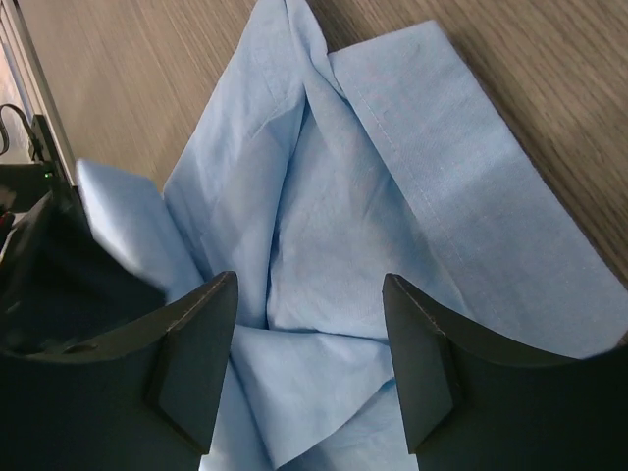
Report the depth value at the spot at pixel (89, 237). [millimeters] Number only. 174
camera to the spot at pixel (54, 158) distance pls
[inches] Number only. 19.4
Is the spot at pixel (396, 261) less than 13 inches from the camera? yes
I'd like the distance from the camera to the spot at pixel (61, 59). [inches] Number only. 17.3
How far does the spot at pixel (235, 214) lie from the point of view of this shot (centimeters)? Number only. 22.2
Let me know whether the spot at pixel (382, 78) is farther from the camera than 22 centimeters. no
